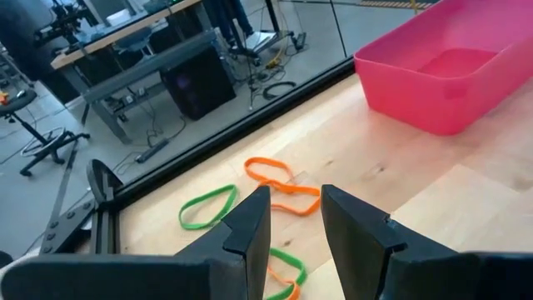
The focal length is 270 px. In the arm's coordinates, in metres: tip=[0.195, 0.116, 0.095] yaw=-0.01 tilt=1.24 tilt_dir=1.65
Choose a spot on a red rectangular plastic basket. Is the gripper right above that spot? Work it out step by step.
Red rectangular plastic basket: pixel (441, 69)
Going straight down, the gripper lands: below the image
Offset right in the image ~ 0.187 m
Offset up in the image ~ 0.255 m
Image right, in the arm's axes = (cos(yaw), sin(yaw)) = (cos(-0.01), sin(-0.01)) = (1.000, -0.010)
Image up, in the arm's axes = (-sin(yaw), cos(yaw)) = (0.010, 1.000)
Move = offset right * image right + offset up * image up = 0.187 * (1.000, -0.010) + 0.255 * (0.010, 1.000) = (0.190, 0.253) m
New position = tip + move = (0.195, 0.116) + (0.190, 0.253) = (0.385, 0.369) m
Length of the move = sqrt(0.190**2 + 0.253**2) = 0.316 m
Lined up (within 0.02 m)? 0.316 >= 0.02, so no
